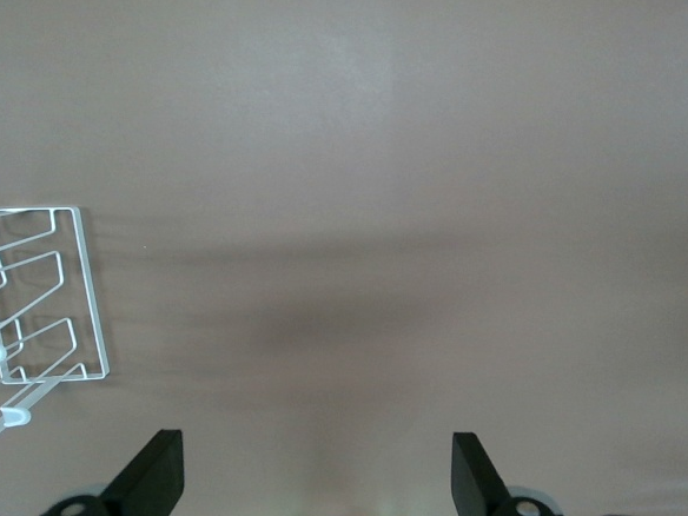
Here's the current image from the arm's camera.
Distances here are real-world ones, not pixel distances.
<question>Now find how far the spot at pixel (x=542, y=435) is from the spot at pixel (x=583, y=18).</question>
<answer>0.565 m.</answer>
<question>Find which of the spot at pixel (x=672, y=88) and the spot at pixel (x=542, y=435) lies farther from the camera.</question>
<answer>The spot at pixel (x=542, y=435).</answer>
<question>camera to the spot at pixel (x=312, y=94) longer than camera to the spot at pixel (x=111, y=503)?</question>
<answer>Yep.</answer>
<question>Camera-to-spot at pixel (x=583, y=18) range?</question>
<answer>0.532 m.</answer>
